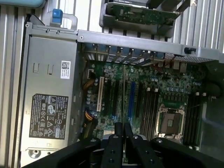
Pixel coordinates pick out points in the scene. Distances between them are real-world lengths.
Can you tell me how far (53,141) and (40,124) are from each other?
0.102 feet

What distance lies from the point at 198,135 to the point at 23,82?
436mm

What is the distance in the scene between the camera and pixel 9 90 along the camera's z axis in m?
0.34

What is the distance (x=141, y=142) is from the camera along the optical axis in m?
0.10

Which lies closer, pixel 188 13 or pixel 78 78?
pixel 78 78

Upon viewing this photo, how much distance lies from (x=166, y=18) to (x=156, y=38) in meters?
0.07

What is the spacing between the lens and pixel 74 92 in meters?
0.21

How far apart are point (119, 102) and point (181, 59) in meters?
0.17

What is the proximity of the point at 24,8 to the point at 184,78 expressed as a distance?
454 mm

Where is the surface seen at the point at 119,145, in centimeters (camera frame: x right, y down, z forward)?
(0.5, 4.1, 9.4)

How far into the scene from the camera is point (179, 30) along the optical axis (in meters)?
0.39

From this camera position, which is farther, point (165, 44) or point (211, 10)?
point (211, 10)

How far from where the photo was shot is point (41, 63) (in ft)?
0.64

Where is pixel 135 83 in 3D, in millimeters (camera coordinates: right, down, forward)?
(62, -6, 358)

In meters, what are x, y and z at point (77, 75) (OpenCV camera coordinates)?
(-0.057, -0.017, 0.234)

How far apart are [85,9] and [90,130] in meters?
0.30

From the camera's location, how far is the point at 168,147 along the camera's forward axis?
9.2 cm

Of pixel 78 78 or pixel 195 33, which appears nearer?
pixel 78 78

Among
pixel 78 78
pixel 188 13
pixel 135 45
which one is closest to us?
pixel 135 45

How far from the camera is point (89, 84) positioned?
0.28 meters

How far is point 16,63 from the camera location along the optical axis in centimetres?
34.3

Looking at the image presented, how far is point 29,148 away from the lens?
198mm

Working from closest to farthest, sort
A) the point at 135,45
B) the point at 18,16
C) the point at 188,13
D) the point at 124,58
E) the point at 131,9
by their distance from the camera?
the point at 135,45
the point at 124,58
the point at 131,9
the point at 18,16
the point at 188,13
